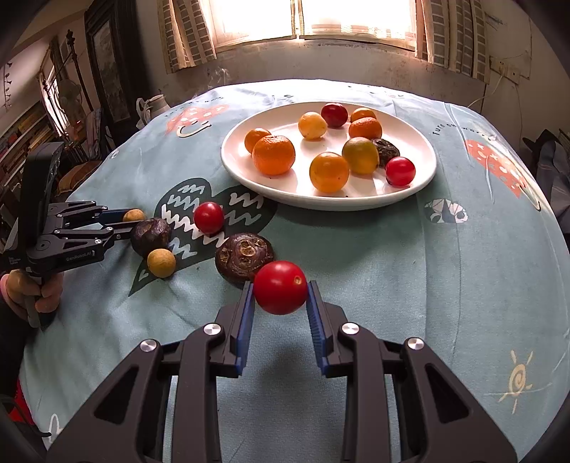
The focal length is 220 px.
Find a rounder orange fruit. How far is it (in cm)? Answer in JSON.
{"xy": [274, 151], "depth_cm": 20.8}
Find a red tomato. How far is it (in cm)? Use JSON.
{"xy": [280, 285], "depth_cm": 11.1}
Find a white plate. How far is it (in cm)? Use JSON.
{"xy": [365, 198], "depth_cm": 15.3}
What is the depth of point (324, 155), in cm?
18.4
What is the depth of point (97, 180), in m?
0.313
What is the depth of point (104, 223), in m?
0.195
